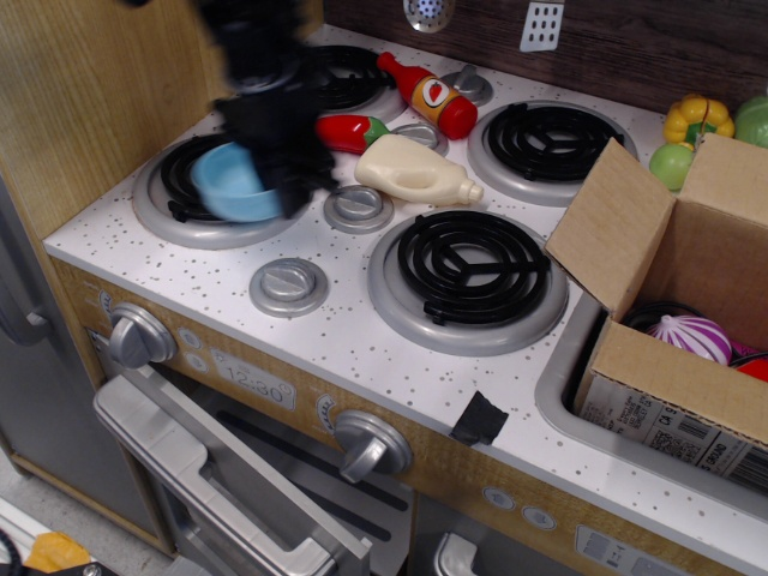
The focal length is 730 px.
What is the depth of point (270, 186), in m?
0.487
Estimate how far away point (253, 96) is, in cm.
41.4
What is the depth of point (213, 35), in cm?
39.5
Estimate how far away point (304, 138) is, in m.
0.439
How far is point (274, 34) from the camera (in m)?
0.388
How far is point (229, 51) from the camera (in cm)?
39.2
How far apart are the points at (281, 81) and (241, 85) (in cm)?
2.2
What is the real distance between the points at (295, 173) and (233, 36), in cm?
9.5
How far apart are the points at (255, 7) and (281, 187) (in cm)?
11.4
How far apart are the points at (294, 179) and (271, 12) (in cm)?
10.5
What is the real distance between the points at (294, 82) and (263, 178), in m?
0.078
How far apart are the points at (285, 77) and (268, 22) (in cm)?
3.4
